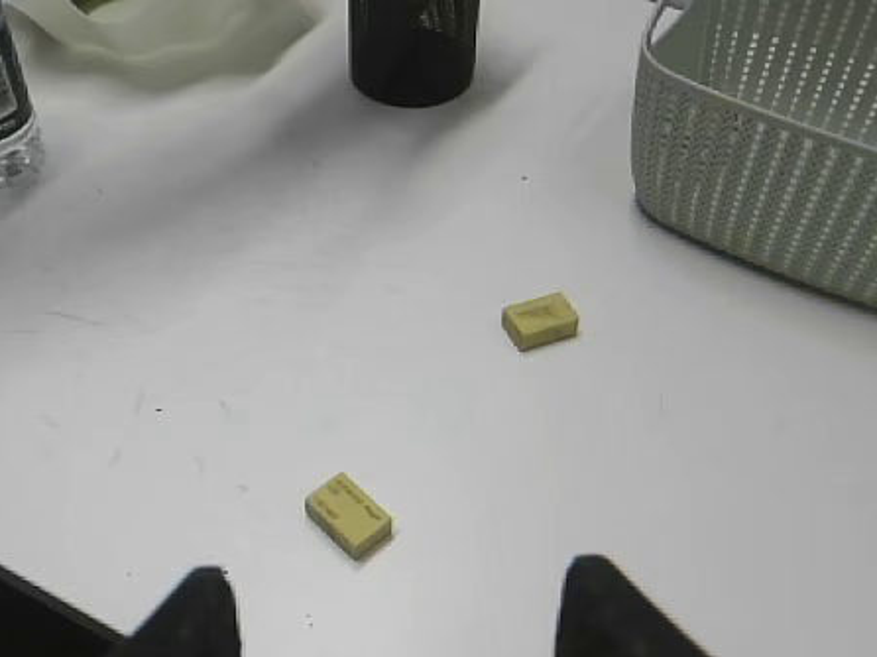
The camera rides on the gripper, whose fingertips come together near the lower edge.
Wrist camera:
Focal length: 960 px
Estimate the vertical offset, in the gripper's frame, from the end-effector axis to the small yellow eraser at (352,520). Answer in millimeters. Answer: You'd move 116 mm down.
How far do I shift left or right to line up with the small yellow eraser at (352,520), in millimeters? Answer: Maybe 15 mm left.
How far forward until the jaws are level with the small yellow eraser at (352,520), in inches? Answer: Something like 9.3 in.
